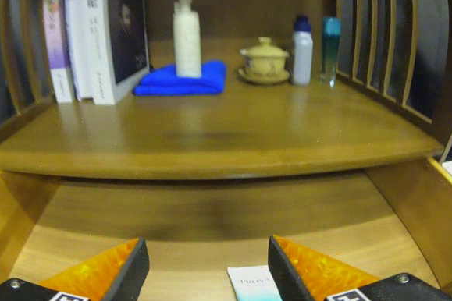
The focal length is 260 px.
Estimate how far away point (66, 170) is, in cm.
20.1
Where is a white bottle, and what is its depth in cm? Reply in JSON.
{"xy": [186, 17], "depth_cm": 36.3}
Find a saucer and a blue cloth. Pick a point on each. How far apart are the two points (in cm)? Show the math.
Saucer: at (248, 78), depth ≈ 40.8 cm
Blue cloth: at (161, 82), depth ≈ 37.5 cm
Offset across the image ≈ 13.8 cm
Depth offset = 40.8 - 37.5 = 3.3 cm
Straight-line distance = √(offset across the image² + depth offset²) = √(13.8² + 3.3²) = 14.2 cm
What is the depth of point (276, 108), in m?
0.315
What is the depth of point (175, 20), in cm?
37.0
